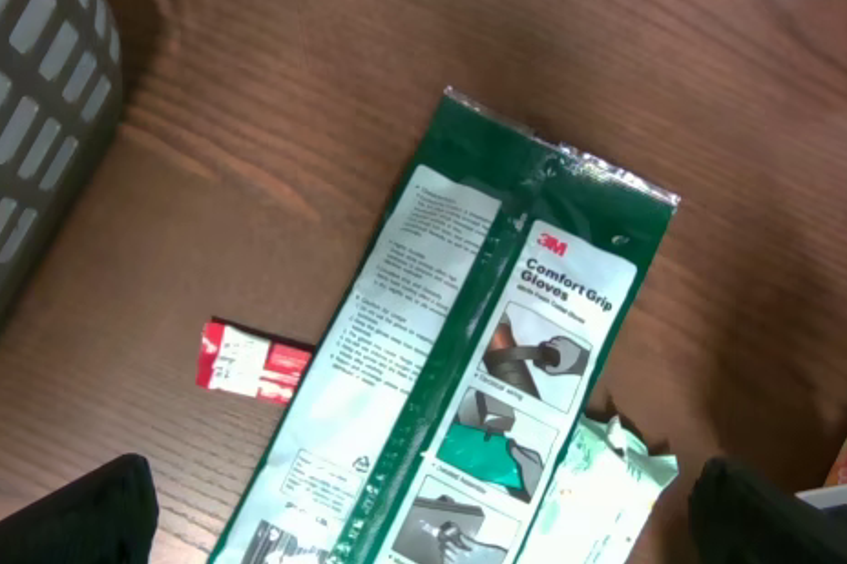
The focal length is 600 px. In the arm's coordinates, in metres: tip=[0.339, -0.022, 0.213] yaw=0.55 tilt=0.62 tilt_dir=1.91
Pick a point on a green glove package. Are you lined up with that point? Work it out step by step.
Green glove package: at (384, 519)
Spot straight below the gripper: (355, 409)
Offset right in the picture ~ 0.014 m
Offset up in the picture ~ -0.051 m
Picture right, in the arm's axes = (cos(yaw), sin(yaw)) = (cos(0.55), sin(0.55)) = (0.853, 0.523)
Picture up, in the arm's axes = (-sin(yaw), cos(yaw)) = (-0.523, 0.853)
Move = offset right * picture right + offset up * picture up = 0.014 * (0.853, 0.523) + (-0.051) * (-0.523, 0.853) = (0.039, -0.036) m
New position = tip + move = (0.339, -0.022) + (0.039, -0.036) = (0.378, -0.058) m
Length of the move = sqrt(0.039**2 + (-0.036)**2) = 0.053 m
Lined up (within 0.02 m)? 0.053 >= 0.02, so no
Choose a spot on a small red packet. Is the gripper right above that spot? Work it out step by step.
Small red packet: at (254, 362)
Spot straight below the gripper: (355, 409)
Offset right in the picture ~ -0.051 m
Offset up in the picture ~ 0.023 m
Picture right, in the arm's axes = (cos(yaw), sin(yaw)) = (cos(0.55), sin(0.55)) = (0.853, 0.523)
Picture up, in the arm's axes = (-sin(yaw), cos(yaw)) = (-0.523, 0.853)
Move = offset right * picture right + offset up * picture up = -0.051 * (0.853, 0.523) + 0.023 * (-0.523, 0.853) = (-0.056, -0.007) m
New position = tip + move = (0.339, -0.022) + (-0.056, -0.007) = (0.283, -0.029) m
Length of the move = sqrt((-0.056)**2 + (-0.007)**2) = 0.056 m
Lined up (within 0.02 m)? 0.056 >= 0.02, so no
